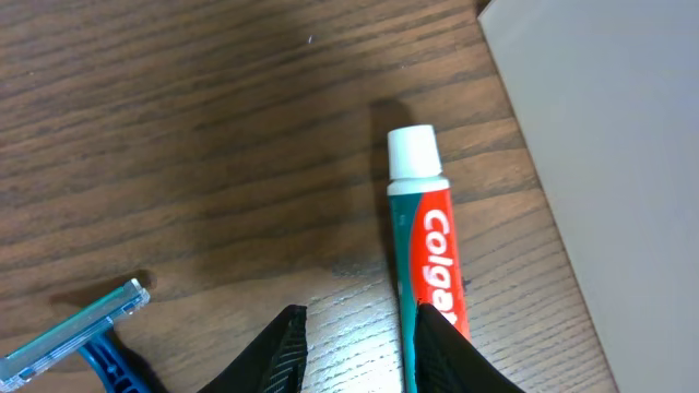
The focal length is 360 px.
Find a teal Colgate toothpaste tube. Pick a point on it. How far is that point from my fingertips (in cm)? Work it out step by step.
Where the fingertips would meet: pixel (348, 322), depth ≈ 9.5 cm
Teal Colgate toothpaste tube: pixel (418, 187), depth ≈ 12.0 cm
Forward = object depth - fingertip depth = 12.0 - 9.5 = 2.5 cm
Right of the fingertips ≈ 2.4 cm
Down from the fingertips ≈ -3.7 cm
Total distance = √(forward² + right² + down²) = √(2.5² + 2.4² + (-3.7)²) = 5.1 cm
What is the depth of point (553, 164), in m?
0.131
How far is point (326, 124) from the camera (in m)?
0.138
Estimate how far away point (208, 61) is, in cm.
13.5
